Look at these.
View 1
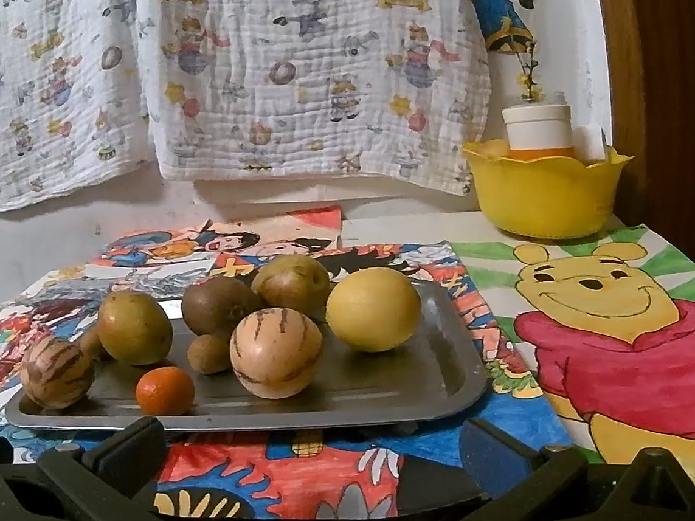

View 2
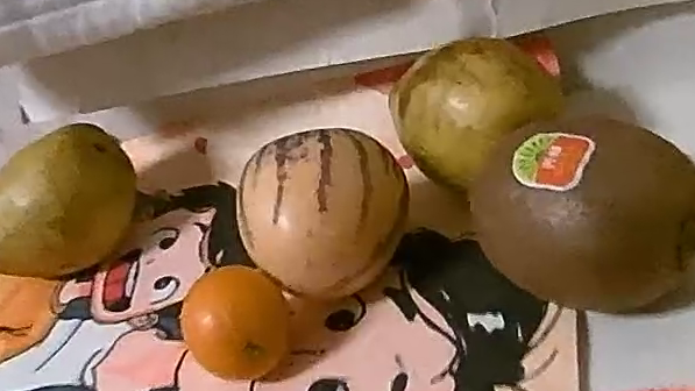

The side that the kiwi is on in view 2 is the right.
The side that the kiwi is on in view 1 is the left.
